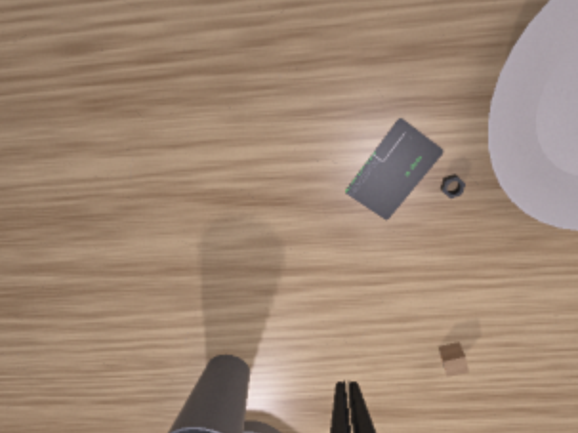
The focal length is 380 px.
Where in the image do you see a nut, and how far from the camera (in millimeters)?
(456, 191), 358 millimeters

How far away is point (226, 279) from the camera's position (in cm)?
43.3

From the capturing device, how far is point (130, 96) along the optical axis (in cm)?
36.8

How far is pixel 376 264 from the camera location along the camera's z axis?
0.41 metres

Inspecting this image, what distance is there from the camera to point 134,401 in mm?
526

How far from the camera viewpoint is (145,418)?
1.766 ft

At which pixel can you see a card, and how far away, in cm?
(393,168), 36.3 cm

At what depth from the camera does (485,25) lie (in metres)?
0.31

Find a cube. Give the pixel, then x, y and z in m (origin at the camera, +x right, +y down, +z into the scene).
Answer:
(453, 359), at (0.189, 0.165, 0.412)

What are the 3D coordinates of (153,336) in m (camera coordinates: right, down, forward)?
(-0.164, 0.150, 0.477)

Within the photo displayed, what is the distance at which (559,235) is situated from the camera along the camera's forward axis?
1.210 ft

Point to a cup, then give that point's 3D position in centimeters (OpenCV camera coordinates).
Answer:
(214, 414), at (-7.5, 20.4, 38.4)

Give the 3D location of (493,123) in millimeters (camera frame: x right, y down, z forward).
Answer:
(173, -78, 318)

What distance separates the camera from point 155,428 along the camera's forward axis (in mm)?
545

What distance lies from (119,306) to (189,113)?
0.25 meters
